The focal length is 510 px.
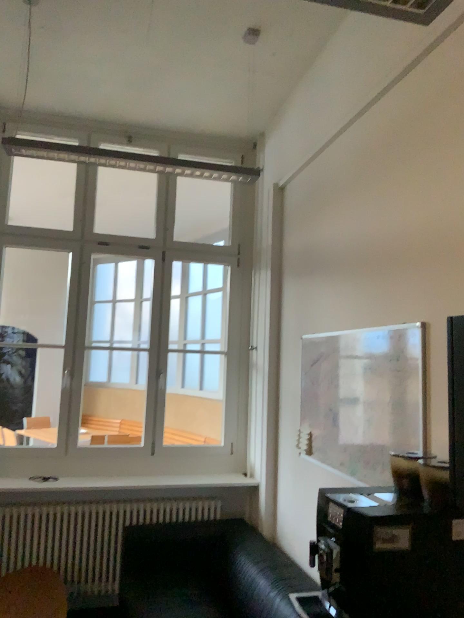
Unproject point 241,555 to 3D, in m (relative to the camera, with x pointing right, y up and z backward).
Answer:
(0.06, -1.47, -2.98)

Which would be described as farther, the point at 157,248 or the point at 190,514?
the point at 157,248

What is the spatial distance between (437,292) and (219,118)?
8.10ft

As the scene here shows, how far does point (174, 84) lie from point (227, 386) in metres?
2.28

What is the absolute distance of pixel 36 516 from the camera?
137 inches

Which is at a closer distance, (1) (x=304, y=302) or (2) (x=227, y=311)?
(1) (x=304, y=302)

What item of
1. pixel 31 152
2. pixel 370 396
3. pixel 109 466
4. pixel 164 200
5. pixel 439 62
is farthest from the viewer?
pixel 164 200

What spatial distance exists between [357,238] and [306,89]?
1247 millimetres

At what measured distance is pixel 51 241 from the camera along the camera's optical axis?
385 cm

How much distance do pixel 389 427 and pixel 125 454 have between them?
230 cm

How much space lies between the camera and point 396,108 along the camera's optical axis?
7.17 ft

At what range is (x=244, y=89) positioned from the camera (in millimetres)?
3375

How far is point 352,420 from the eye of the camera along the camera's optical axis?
93.1 inches

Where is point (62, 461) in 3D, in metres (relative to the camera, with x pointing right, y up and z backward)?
(-1.19, -1.12, -3.63)

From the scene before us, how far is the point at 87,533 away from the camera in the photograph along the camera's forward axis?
3572 mm

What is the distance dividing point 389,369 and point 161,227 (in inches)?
96.5

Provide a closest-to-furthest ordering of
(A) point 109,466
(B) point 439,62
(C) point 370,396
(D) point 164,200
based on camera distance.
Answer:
(B) point 439,62
(C) point 370,396
(A) point 109,466
(D) point 164,200

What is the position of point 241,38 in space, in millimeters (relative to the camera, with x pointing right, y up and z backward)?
(59, 1474, -2873)

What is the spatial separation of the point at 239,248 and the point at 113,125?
4.44 ft

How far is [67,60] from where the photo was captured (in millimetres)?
3131

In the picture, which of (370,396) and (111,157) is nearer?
(370,396)

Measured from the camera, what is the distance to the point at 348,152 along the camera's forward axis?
8.56 feet

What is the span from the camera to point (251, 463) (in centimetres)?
381
